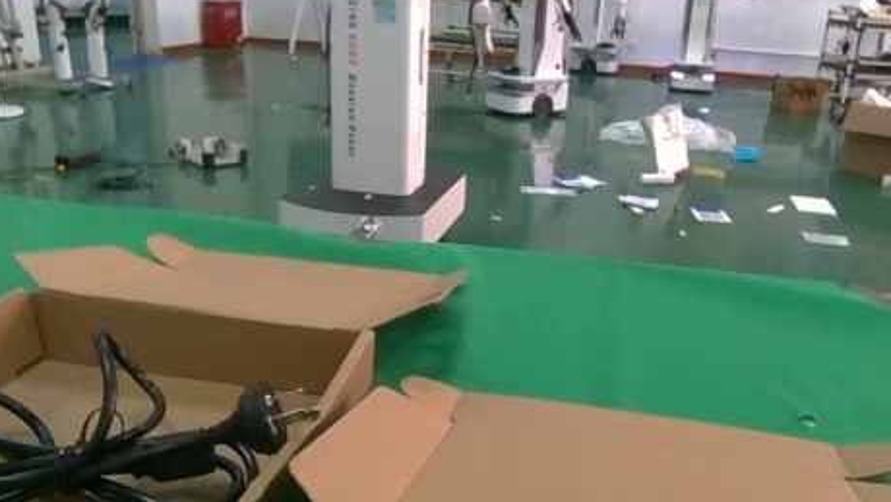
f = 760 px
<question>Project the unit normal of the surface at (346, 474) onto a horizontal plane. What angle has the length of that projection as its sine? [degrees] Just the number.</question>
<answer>35</answer>
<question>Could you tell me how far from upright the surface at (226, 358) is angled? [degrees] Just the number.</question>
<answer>5</answer>
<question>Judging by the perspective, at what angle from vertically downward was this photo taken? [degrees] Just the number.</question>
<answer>71</answer>
